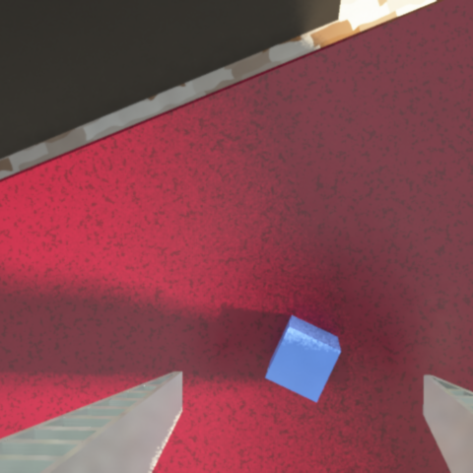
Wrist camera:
<question>Check whether the end effector's approach axis comes within 2.8 centimetres of the cube. Answer yes or no.</question>
<answer>yes</answer>
<question>distance gripper fingertips→the spot at <414, 362>?</question>
<answer>5.4 centimetres</answer>
<question>How far sideways must you move the gripper to be aligned with the spot at <41, 174>?</question>
<answer>left 11.5 centimetres</answer>
<question>For alignment with the spot at <41, 174>, how much vertical motion in the tool frame does the gripper need?</question>
<answer>up 8.6 centimetres</answer>
<question>what's the forward distance to the spot at <41, 174> from the fingertips along the gripper's axis</question>
<answer>2.7 centimetres</answer>
